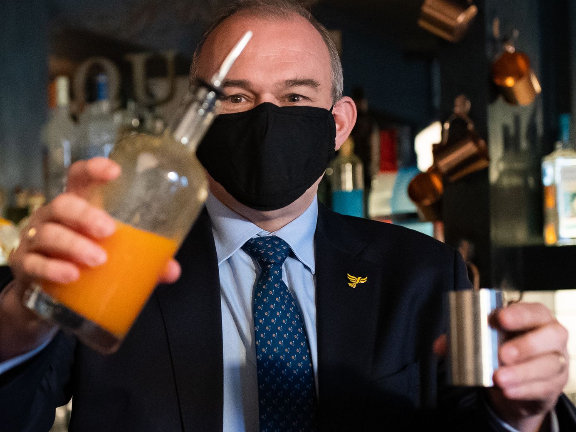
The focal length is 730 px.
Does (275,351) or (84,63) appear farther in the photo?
(84,63)

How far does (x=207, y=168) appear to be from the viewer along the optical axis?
52.7 inches

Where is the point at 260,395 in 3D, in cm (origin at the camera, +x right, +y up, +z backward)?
(-5, -32, -129)

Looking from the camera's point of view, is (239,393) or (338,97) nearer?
(239,393)

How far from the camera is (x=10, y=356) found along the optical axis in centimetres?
93

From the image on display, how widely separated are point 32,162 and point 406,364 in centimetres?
195

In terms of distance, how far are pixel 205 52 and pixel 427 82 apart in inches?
47.2

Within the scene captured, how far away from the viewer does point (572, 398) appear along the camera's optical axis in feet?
7.58

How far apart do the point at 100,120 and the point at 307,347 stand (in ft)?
4.85

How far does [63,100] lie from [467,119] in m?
1.35

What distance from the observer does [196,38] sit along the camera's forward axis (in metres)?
2.73

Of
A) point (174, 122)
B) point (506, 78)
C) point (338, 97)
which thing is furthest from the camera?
point (506, 78)

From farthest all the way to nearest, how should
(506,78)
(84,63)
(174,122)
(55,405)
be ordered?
(84,63), (506,78), (55,405), (174,122)

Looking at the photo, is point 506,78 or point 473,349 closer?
point 473,349

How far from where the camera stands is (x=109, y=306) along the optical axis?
2.42ft

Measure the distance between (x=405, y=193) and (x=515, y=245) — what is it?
43cm

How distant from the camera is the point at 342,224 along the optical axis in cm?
158

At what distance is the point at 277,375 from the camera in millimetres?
1295

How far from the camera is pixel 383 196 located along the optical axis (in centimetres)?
244

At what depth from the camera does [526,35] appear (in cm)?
235

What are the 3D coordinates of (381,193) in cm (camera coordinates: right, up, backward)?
(31, 8, -244)

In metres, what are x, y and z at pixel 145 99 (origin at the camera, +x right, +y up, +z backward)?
(-0.52, 0.43, -2.66)

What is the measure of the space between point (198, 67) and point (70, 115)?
1269 millimetres
